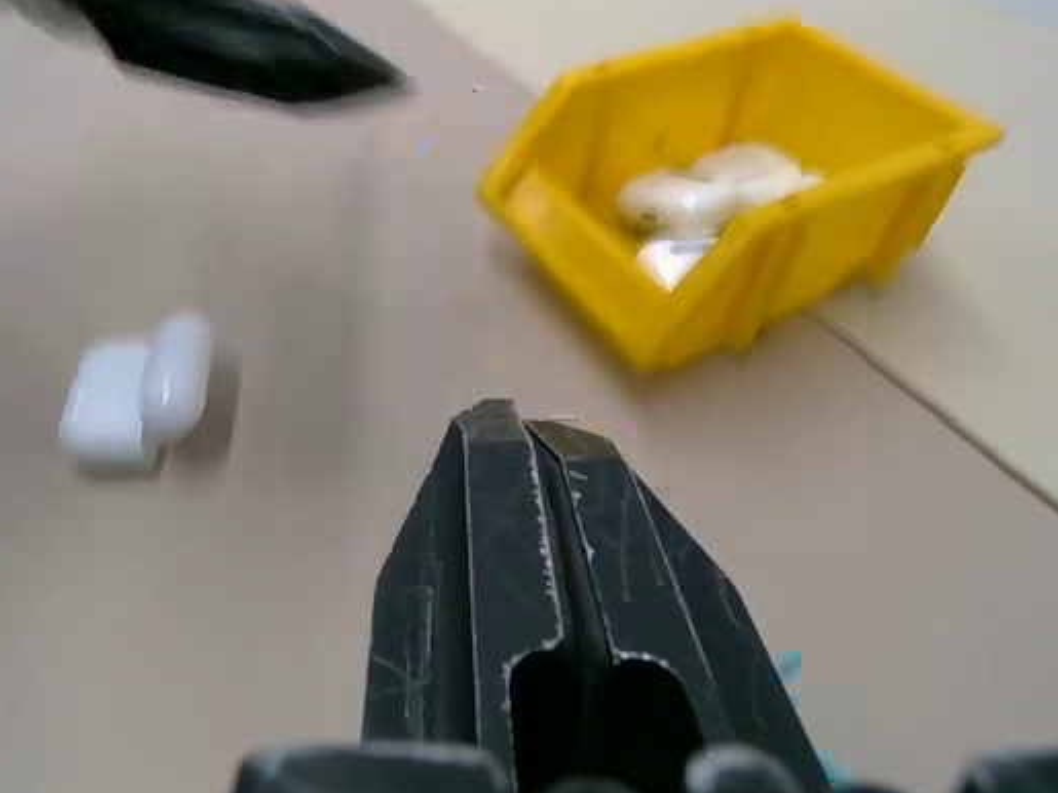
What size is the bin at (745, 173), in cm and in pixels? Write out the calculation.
Physical span: about 13.1 cm
Opposite edges: (636, 51), (845, 286)
Span in the image = sqrt((845 - 636)^2 + (286 - 51)^2) = 314 px
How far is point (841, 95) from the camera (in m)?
0.346
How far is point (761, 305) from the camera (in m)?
0.301
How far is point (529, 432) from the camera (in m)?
0.082
